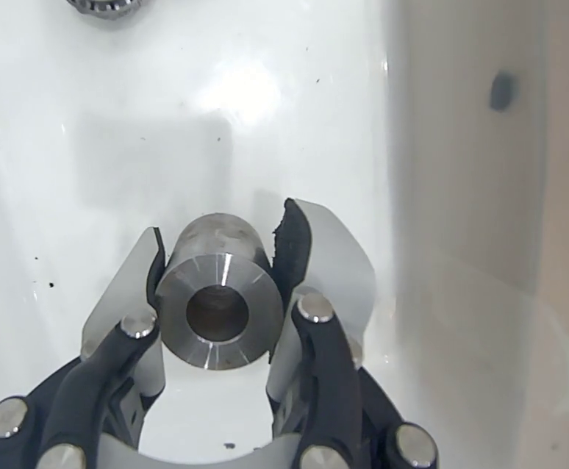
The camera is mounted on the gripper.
**how much behind point (567, 11) is point (361, 212)
I need it in mm.**
82

**Find the depth of the steel cylindrical sleeve at (220, 306). I need it in mm.**
102

**Depth of point (117, 321) from the viewer? I need it in mm.**
83

**Depth of point (541, 108) from the viewer? I need it in mm.**
91

**i need the depth for point (540, 115)
I need it in mm.**
92

